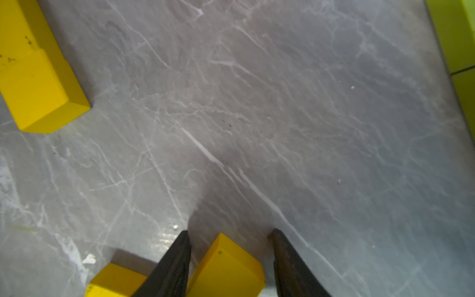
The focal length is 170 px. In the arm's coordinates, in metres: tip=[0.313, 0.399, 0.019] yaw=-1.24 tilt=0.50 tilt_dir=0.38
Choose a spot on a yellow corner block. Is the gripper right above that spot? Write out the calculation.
Yellow corner block: at (116, 282)
Spot straight below the gripper: (233, 240)
Error right in the image ≈ -0.062 m
Error up in the image ≈ -0.019 m
Image right, in the arm's axes = (cos(yaw), sin(yaw)) = (cos(-1.24), sin(-1.24)) = (0.325, -0.946)
Image up, in the arm's axes = (-sin(yaw), cos(yaw)) = (0.946, 0.325)
Move = error right · image right + error up · image up = -0.062 · (0.325, -0.946) + (-0.019) · (0.946, 0.325) = (-0.038, 0.052) m
Target = tip + move = (0.313, 0.399) + (-0.038, 0.052) = (0.275, 0.451) m
Length of the move = √((-0.038)² + 0.052²) = 0.064 m
Lined up (within 0.02 m)? 0.064 ≥ 0.02, so no
